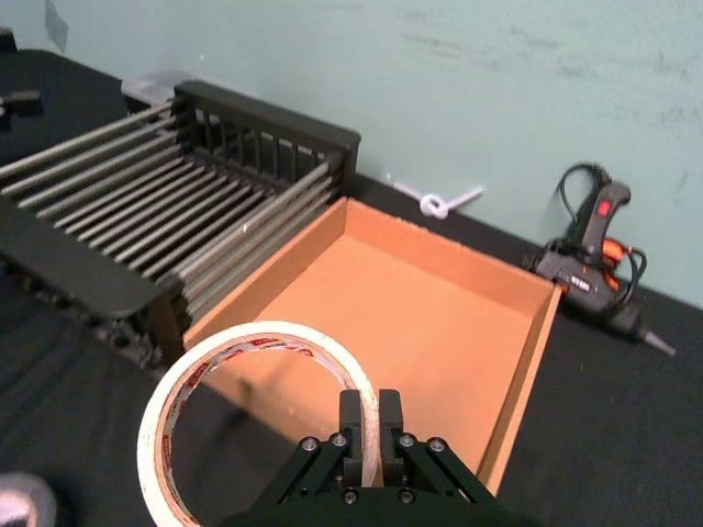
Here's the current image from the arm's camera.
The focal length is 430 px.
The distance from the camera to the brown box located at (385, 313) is 35 cm.
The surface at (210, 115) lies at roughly 46 cm from the camera.
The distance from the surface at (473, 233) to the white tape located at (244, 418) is 28 cm.
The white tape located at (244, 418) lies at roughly 27 cm from the camera.
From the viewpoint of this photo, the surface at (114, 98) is 62 cm away.
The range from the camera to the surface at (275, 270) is 33 cm.
